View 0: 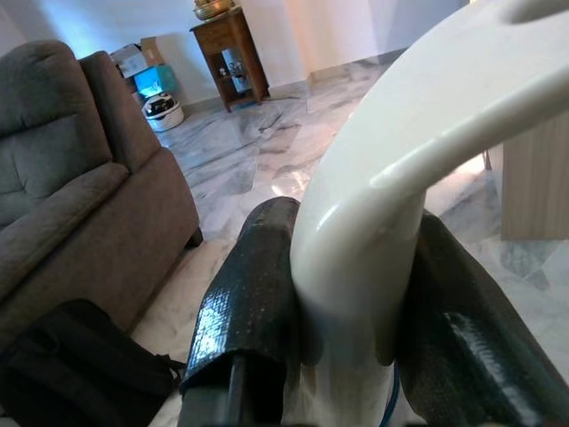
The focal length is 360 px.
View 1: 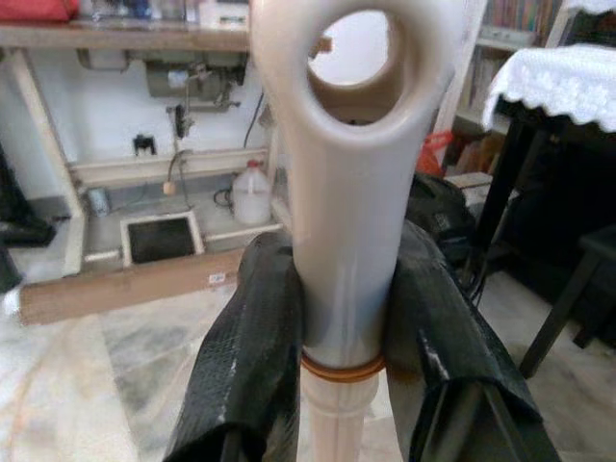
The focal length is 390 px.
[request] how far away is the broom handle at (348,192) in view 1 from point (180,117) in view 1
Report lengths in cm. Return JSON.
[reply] {"value_cm": 110.9}
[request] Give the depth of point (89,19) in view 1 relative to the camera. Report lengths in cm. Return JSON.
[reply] {"value_cm": 100.9}
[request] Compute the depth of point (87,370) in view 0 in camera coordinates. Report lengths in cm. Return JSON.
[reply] {"value_cm": 92.6}
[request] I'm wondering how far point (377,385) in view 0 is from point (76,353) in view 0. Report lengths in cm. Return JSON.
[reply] {"value_cm": 106.3}
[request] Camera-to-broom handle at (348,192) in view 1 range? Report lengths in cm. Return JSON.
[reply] {"value_cm": 6.3}
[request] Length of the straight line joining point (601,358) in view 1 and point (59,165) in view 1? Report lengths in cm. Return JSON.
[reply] {"value_cm": 174.9}
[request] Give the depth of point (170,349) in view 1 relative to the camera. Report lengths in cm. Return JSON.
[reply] {"value_cm": 105.4}
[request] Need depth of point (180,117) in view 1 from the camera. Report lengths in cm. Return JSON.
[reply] {"value_cm": 106.8}
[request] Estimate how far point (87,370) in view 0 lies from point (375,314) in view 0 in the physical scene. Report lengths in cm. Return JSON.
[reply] {"value_cm": 108.8}
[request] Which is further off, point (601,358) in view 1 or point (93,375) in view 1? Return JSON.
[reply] {"value": "point (601,358) in view 1"}
